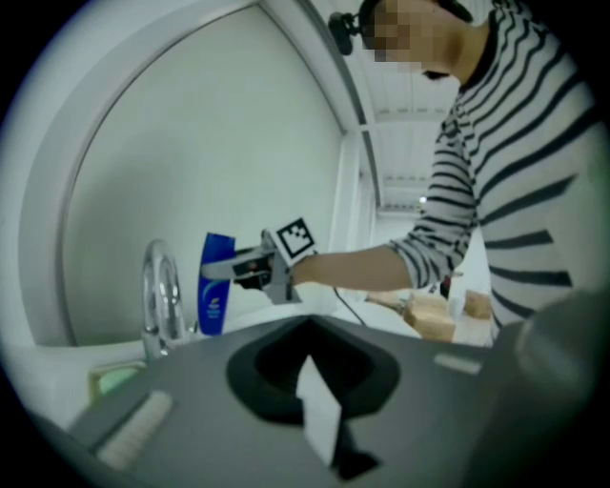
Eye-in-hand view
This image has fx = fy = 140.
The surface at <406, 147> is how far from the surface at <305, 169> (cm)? 178.8 cm
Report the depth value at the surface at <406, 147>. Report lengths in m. 1.537 m
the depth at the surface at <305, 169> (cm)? 84.3 cm
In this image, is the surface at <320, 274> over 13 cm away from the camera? Yep
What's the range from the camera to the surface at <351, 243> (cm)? 130.2 cm
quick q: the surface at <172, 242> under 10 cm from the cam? Nope
